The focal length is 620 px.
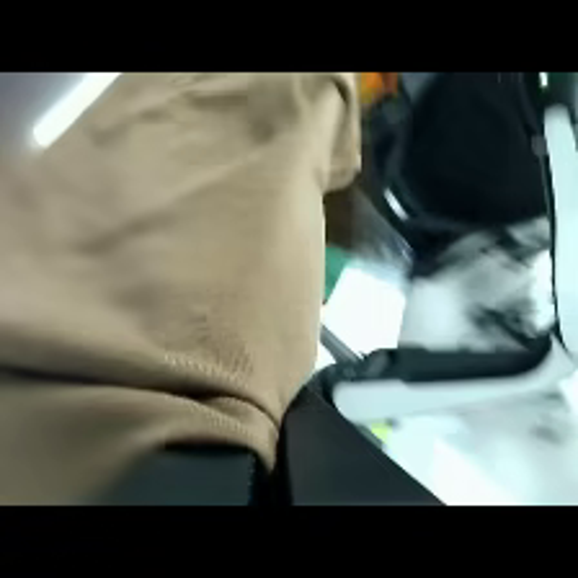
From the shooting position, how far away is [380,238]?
1159 millimetres

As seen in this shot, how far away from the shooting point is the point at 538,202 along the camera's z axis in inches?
57.02

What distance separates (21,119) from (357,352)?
57.0cm

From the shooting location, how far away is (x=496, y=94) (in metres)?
1.383

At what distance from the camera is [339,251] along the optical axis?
3.460ft

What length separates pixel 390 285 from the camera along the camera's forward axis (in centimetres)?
111.9

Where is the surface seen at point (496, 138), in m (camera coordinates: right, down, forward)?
(0.518, -0.368, 1.414)

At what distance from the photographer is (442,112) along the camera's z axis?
58.14 inches

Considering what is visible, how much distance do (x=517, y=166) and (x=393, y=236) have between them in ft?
1.429

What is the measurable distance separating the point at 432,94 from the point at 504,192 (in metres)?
0.290

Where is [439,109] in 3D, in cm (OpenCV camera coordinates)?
(40.6, -45.3, 147.8)

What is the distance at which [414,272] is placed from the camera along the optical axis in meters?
1.237

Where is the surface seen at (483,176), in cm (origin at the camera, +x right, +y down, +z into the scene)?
(50.7, -29.0, 146.6)

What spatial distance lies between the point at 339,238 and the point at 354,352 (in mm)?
216

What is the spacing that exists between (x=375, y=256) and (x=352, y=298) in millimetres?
137

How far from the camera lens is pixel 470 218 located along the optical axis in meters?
1.540

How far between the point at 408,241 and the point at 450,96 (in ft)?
1.416

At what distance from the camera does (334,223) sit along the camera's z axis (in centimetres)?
107.8
